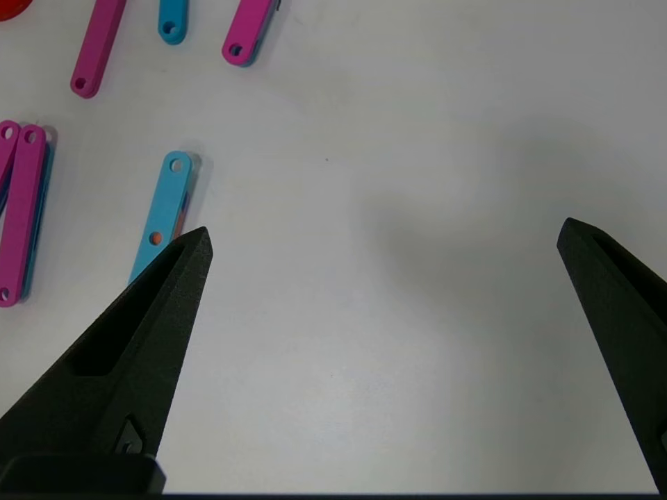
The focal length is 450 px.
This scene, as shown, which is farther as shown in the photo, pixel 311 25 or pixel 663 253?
pixel 311 25

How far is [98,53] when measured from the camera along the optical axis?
328 mm

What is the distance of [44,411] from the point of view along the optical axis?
0.233 ft

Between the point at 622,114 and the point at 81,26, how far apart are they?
0.38 metres

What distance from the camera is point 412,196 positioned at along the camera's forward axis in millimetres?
281

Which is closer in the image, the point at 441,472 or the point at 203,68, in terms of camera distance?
the point at 441,472

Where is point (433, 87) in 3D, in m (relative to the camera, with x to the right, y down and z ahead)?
(0.064, -0.104, 0.287)

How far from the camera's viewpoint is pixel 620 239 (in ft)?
0.84

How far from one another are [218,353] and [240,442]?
5.7cm

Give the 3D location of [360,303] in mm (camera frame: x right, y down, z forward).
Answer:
(17, 33, 279)

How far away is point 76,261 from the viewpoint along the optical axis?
32.2 centimetres

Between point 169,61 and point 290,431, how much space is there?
266mm

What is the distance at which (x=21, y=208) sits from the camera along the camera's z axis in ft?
1.05

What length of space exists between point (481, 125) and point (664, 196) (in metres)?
0.11

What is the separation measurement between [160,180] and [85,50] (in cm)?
12.0

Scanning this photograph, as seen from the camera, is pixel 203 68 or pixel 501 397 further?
pixel 203 68

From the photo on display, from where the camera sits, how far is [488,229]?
27.0 cm

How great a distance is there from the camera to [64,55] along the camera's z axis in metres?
0.34

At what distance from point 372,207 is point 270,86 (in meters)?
0.11

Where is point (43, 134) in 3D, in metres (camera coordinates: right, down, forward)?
(-0.204, -0.082, 0.326)

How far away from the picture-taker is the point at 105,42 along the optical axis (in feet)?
1.08
